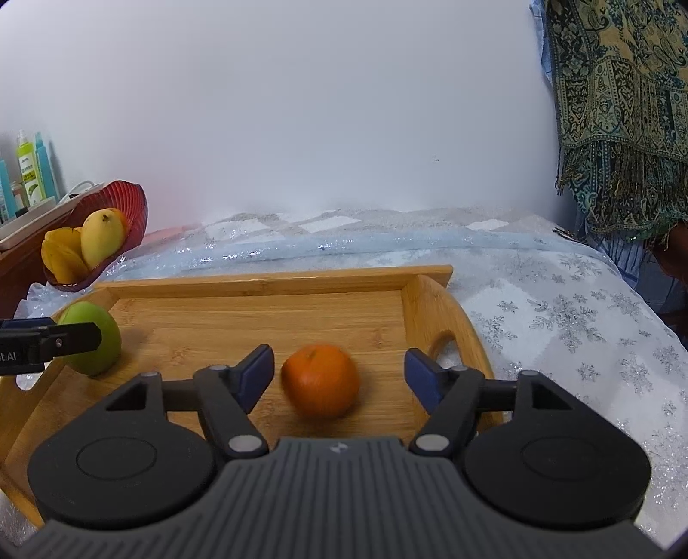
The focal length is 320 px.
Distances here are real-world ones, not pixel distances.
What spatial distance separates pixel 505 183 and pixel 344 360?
0.513 m

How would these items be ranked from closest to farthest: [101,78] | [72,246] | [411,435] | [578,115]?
[411,435] < [72,246] < [578,115] < [101,78]

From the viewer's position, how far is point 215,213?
1.998ft

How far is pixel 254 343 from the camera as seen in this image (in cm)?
22.5

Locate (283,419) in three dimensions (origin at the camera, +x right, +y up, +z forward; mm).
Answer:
(-33, -82, 167)

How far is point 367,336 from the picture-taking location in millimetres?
219

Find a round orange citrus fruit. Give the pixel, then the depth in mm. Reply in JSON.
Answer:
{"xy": [320, 379], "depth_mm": 151}

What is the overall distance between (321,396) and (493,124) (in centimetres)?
52.9

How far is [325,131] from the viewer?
0.512 metres

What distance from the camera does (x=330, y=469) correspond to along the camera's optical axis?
0.163ft

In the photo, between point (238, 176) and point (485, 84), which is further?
point (238, 176)

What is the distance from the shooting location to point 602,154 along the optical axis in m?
0.320

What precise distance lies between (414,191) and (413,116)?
0.134m

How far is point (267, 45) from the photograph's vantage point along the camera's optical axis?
434mm

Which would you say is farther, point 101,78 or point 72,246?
point 101,78

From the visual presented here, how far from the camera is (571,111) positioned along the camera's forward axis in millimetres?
383

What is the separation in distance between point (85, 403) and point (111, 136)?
0.623 metres

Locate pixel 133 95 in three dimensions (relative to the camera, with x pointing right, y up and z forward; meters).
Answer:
(-0.429, 0.370, 0.479)
